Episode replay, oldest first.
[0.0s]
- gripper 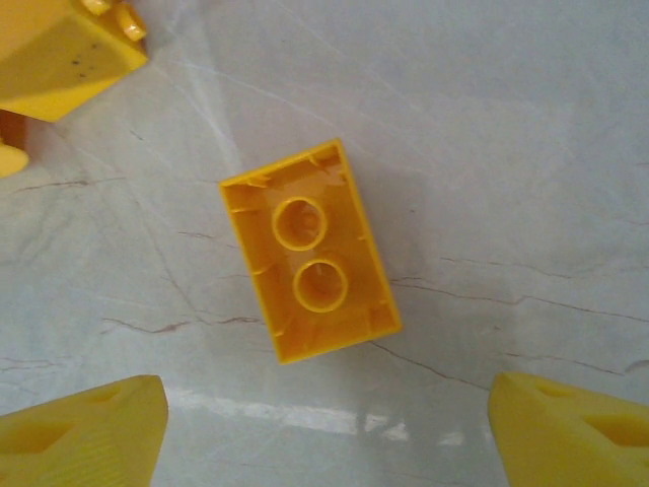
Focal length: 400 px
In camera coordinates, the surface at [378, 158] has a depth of 11.3 cm.
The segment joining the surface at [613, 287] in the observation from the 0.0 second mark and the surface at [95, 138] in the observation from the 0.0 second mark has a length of 15.8 cm.
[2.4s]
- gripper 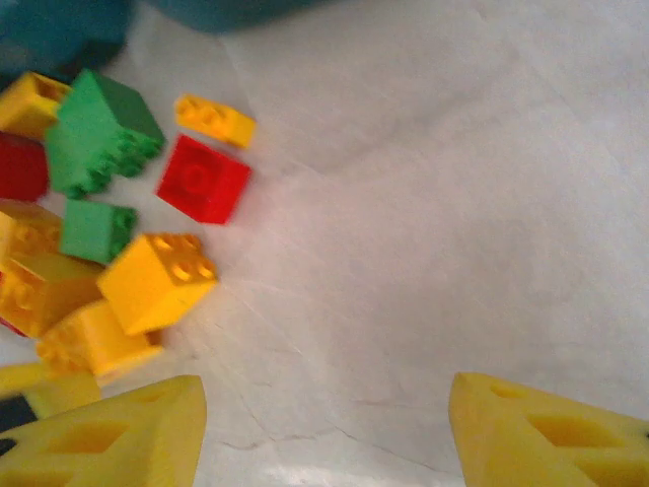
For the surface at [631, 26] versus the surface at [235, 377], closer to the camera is the surface at [631, 26].
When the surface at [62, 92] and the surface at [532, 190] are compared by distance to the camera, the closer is the surface at [532, 190].
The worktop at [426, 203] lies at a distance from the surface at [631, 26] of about 9.1 cm.
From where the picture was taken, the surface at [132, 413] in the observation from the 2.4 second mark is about 7.1 cm away.
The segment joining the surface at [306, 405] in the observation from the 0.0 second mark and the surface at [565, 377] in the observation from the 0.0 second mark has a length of 7.5 cm.
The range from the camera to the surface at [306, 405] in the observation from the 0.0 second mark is 12.3 cm.
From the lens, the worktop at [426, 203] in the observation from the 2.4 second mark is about 16.3 cm away.
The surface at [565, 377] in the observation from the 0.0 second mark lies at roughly 11.2 cm from the camera.
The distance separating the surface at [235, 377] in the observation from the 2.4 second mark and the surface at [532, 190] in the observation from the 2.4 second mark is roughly 15.8 cm.
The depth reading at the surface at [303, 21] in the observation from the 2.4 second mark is 18.4 cm.
